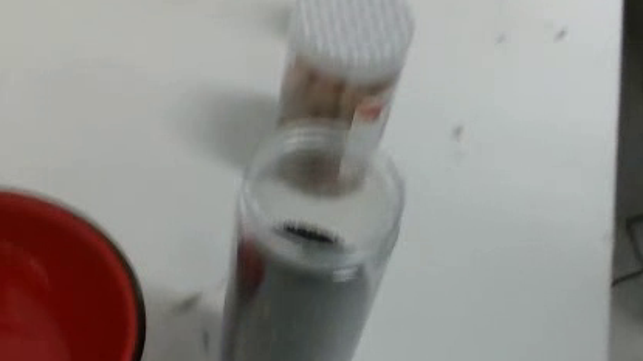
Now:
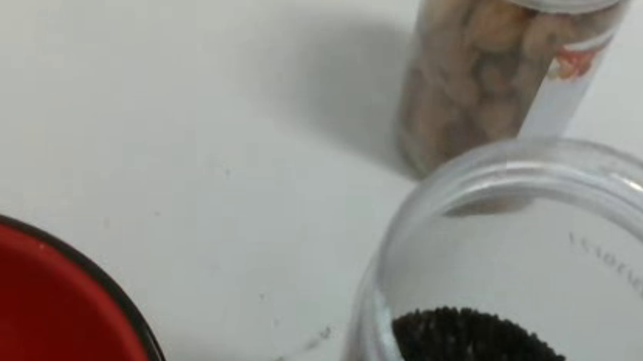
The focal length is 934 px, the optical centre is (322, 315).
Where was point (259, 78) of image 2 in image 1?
[185, 129]
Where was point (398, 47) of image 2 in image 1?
[271, 111]
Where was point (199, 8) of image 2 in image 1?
[144, 85]
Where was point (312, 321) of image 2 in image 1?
[221, 274]
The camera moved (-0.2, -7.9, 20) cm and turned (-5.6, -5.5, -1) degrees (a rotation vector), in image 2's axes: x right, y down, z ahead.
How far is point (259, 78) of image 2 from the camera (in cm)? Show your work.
Match in image 1: (185, 129)
Lens distortion: small
With the camera's turn undone = (185, 129) rotated by (5.6, 5.5, 1) degrees = (278, 32)
Shift in y = 32 − 78 = -46 px
Pixels from centre = 32 − 315 = -283 px
Depth = (focal length × move down − pixels from centre × move ahead) ÷ shift = (934 × (-7.9) − (-283) × 20) ÷ (-46) = (-7378.6 − (-5660)) ÷ (-46) = -1718.6 ÷ (-46) = 37.4 cm
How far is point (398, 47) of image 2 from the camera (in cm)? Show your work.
Match in image 1: (271, 111)
Lens distortion: small
With the camera's turn undone = (271, 111) rotated by (5.6, 5.5, 1) degrees = (365, 13)
Shift in y = 13 − 47 = -34 px
Pixels from centre = 13 − 315 = -302 px
Depth = (focal length × move down − pixels from centre × move ahead) ÷ shift = (934 × (-7.9) − (-302) × 20) ÷ (-34) = (-7378.6 − (-6040)) ÷ (-34) = -1338.6 ÷ (-34) = 39.4 cm
